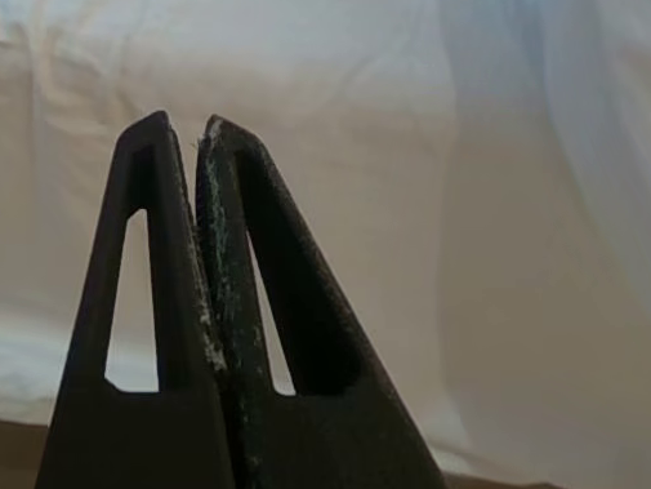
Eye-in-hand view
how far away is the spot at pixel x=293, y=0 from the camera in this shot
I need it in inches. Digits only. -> 16.0
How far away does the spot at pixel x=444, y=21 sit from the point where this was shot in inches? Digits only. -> 16.0
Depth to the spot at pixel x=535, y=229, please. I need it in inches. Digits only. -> 16.8
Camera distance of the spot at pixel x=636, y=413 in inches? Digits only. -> 19.1
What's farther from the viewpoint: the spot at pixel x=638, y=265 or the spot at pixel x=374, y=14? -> spot at pixel x=374, y=14
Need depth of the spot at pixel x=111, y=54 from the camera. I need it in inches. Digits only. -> 15.5
